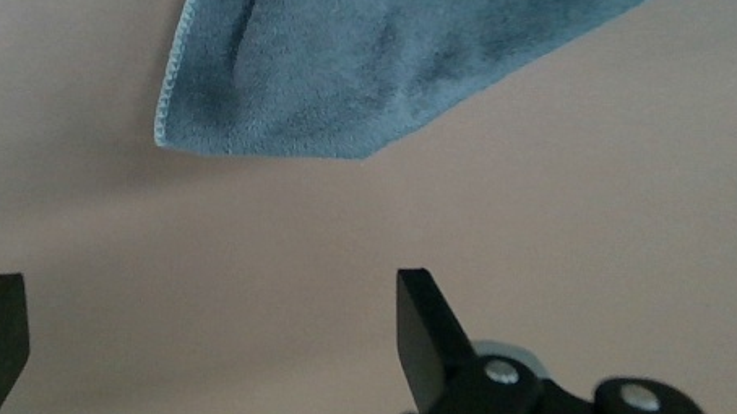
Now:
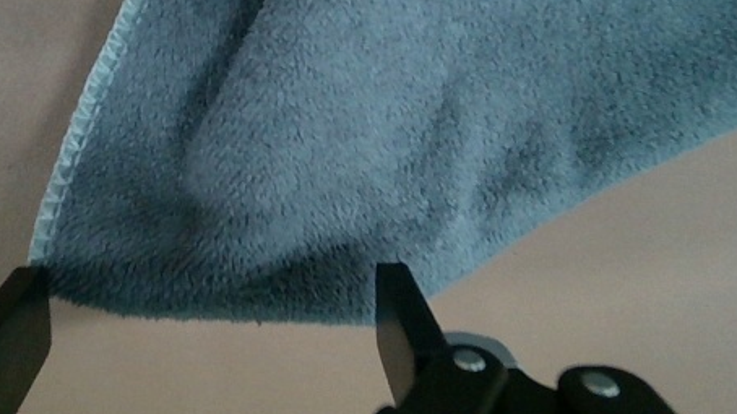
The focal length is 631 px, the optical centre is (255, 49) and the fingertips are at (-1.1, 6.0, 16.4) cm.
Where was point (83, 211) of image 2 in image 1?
[181, 101]
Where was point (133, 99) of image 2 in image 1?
[202, 40]
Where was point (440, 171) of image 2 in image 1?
[385, 67]
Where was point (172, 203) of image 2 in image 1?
[228, 94]
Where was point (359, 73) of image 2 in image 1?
[323, 13]
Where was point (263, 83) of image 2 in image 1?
[265, 23]
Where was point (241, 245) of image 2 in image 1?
[261, 111]
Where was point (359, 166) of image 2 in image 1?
[331, 66]
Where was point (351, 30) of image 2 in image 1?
out of view
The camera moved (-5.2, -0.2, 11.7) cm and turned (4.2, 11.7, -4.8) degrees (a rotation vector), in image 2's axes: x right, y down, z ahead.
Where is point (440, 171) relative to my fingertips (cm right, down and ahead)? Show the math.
Same point in image 1: (385, 67)
Lens distortion: small
Corrected for the turn = (385, 67) rotated by (-4.2, -11.7, 4.8) degrees = (251, 118)
Disparity in x = 251 − 440 = -189 px
Pixels from centre = 251 − 255 = -4 px
Depth = (focal length × move right − pixels from centre × move ahead) / disparity = (631 × (-5.2) − (-4) × 11.7) / (-189) = (-3281.2 − (-46.8)) / (-189) = -3234.4 / (-189) = 17.1 cm
Right of the camera = (x − centre x) × depth / focal length = (440 − 255) × 17.1 / 631 = 5.0 cm
Down from the camera = (y − centre y) × depth / focal length = (171 − 49) × 17.1 / 631 = 3.3 cm
From the fingertips = (right, down, depth) − fingertips = (5.0, 3.3, 17.1) − (-1.1, 6.0, 16.4) = (6.1, -2.7, 0.7) cm
Would the fingertips close on that exact spot? no
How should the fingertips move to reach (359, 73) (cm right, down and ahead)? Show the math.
Same point in image 1: (323, 13)
Lens distortion: small
Corrected for the turn = (323, 13) rotated by (-4.2, -11.7, 4.8) degrees = (195, 60)
Disparity in x = 195 − 359 = -164 px
Pixels from centre = 195 − 255 = -60 px
Depth = (focal length × move right − pixels from centre × move ahead) / disparity = (631 × (-5.2) − (-60) × 11.7) / (-164) = (-3281.2 − (-702)) / (-164) = -2579.2 / (-164) = 15.7 cm
Right of the camera = (x − centre x) × depth / focal length = (359 − 255) × 15.7 / 631 = 2.6 cm
Down from the camera = (y − centre y) × depth / focal length = (73 − 49) × 15.7 / 631 = 0.6 cm
From the fingertips = (right, down, depth) − fingertips = (2.6, 0.6, 15.7) − (-1.1, 6.0, 16.4) = (3.7, -5.4, -0.7) cm
Would the fingertips close on that exact spot? no
